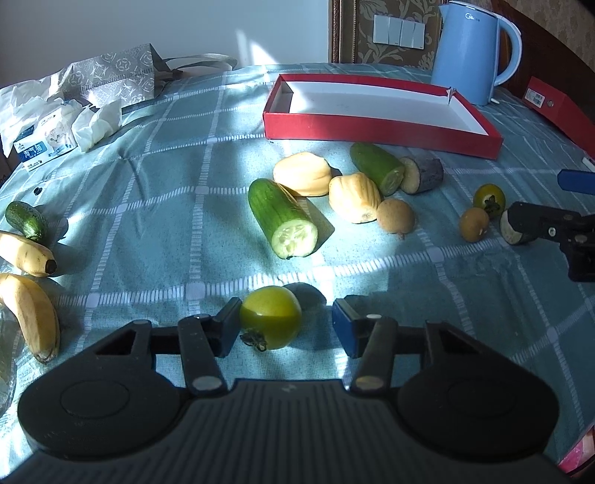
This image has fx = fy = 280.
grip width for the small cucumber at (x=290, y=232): 3.1cm
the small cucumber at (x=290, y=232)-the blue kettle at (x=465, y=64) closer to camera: the small cucumber
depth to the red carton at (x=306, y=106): 38.1cm
